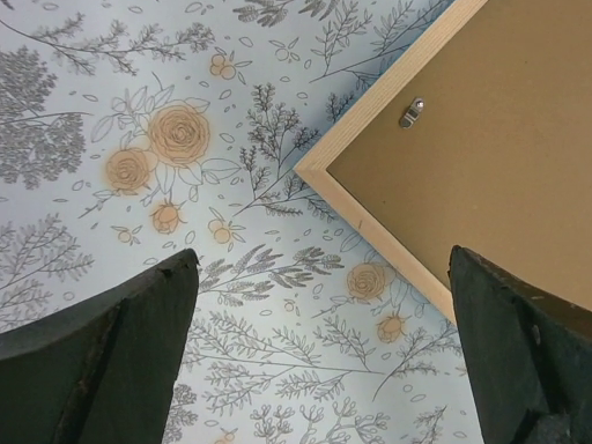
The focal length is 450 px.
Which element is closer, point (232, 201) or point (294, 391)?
point (232, 201)

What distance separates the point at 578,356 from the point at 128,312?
8.7cm

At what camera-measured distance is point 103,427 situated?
0.091m

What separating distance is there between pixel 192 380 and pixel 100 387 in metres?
0.251

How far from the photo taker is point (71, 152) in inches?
11.79

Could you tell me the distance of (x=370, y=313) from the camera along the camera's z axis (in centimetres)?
32.0

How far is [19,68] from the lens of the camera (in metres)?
0.291

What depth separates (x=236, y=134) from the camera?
0.982 feet

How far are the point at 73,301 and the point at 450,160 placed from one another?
26.9 cm

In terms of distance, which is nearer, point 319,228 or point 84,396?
point 84,396

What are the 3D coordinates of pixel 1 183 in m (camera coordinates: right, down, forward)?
(-0.189, -0.025, 0.302)

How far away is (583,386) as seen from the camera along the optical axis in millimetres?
70

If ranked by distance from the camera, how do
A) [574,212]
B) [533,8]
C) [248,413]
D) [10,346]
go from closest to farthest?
[10,346] → [533,8] → [574,212] → [248,413]

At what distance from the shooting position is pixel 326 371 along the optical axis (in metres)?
0.326

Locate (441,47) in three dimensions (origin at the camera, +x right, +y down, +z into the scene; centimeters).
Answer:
(9.1, -10.9, 27.3)

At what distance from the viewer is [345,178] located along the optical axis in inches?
11.64

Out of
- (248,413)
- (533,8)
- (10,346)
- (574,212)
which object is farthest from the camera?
(248,413)

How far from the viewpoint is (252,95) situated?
0.969 feet

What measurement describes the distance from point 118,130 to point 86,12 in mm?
75

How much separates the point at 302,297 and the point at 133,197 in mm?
131

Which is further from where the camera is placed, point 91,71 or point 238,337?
point 238,337

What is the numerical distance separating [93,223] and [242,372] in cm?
14.3

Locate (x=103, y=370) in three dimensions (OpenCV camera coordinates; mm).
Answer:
(-37, 29, 91)
